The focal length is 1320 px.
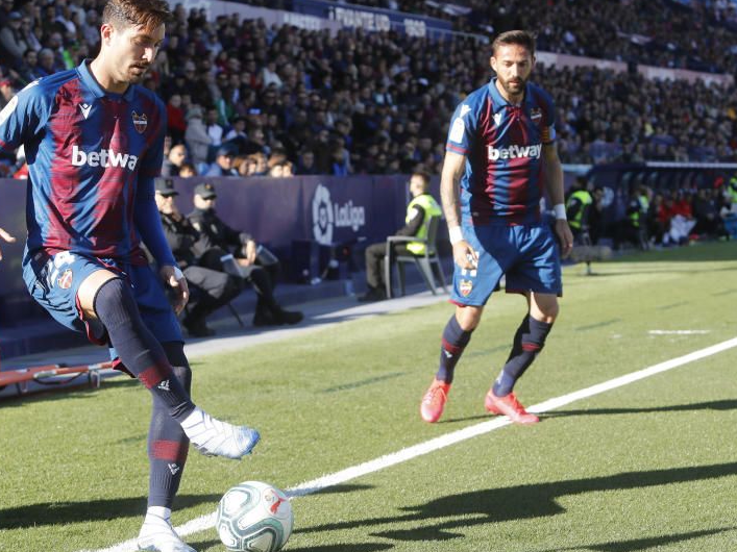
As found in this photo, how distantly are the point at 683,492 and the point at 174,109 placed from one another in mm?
14966

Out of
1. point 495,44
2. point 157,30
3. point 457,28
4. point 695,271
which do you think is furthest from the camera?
point 457,28

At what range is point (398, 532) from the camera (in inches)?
205

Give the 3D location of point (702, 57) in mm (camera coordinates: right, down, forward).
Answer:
(13996, -9171, 55542)

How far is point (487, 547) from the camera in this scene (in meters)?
4.96

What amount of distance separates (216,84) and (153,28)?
57.3ft

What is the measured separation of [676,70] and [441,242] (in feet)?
98.8

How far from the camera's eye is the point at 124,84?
4937mm

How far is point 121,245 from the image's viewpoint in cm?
494

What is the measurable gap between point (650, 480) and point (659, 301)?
10.0 m

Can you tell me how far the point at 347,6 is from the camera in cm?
3091

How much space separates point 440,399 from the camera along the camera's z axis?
25.6ft

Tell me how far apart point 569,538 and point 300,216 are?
13.6m

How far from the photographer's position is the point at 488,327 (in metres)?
13.7

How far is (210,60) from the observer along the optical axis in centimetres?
2253

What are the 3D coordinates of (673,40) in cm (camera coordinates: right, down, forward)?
(1270, -982, 5499)

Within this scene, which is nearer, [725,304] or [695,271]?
[725,304]

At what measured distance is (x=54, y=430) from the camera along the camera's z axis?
7930 millimetres

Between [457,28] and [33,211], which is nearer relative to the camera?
[33,211]

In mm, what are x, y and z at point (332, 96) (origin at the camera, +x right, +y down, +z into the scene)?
(-731, -3605, 26305)

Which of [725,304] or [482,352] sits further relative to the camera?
[725,304]

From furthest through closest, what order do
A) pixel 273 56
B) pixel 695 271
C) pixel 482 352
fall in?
1. pixel 273 56
2. pixel 695 271
3. pixel 482 352

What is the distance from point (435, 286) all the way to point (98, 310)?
48.6ft
